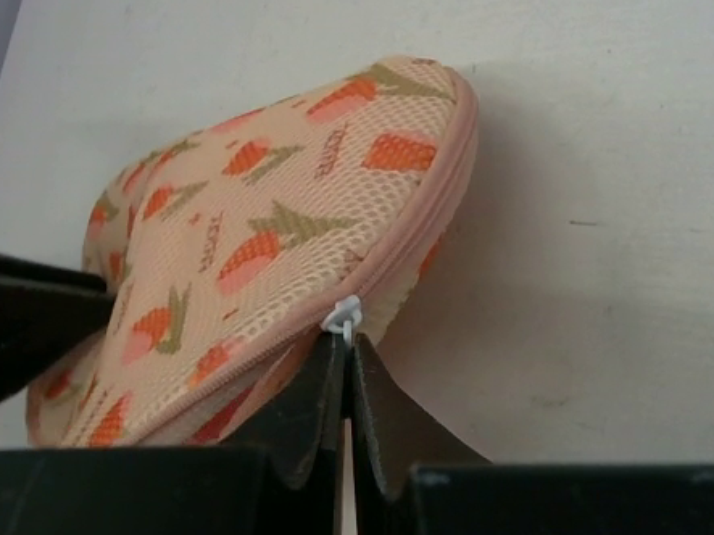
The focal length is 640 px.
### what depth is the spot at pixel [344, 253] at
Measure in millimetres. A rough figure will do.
161 mm

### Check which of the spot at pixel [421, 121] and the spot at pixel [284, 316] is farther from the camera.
The spot at pixel [421, 121]

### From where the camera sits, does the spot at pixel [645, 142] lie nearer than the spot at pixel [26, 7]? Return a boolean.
True

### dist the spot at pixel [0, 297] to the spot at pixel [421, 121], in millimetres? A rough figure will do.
218 mm

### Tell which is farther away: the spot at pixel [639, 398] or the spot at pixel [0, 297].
The spot at pixel [0, 297]

